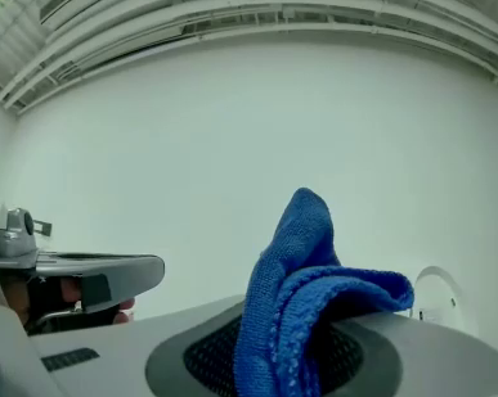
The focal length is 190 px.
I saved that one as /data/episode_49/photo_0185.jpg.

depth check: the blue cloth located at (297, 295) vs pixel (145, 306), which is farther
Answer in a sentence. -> Comparing how far the blue cloth located at (297, 295) and pixel (145, 306) are from the camera, the farther is pixel (145, 306).
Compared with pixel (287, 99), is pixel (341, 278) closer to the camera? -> yes
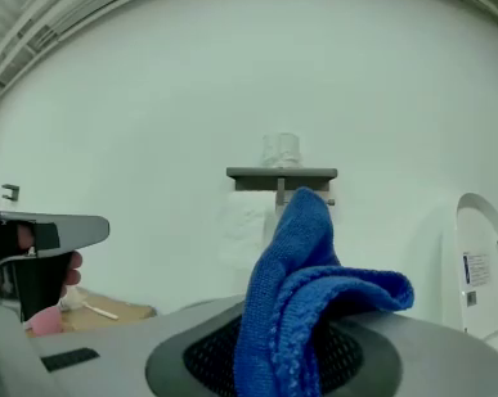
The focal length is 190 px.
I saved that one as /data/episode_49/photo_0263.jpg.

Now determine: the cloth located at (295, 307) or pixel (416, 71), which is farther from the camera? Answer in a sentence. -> Looking at the cloth located at (295, 307) and pixel (416, 71), the one further back is pixel (416, 71).
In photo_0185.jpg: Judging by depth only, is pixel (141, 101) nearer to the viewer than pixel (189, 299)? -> no
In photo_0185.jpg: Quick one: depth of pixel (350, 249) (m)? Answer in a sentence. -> The camera is separated from pixel (350, 249) by 0.785 m.
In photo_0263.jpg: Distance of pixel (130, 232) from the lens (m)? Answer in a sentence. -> Looking through the camera, pixel (130, 232) is about 0.656 m away.
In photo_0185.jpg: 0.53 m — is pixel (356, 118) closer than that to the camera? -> no
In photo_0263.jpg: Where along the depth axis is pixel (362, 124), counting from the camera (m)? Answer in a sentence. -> The scene depth at pixel (362, 124) is 0.572 m.
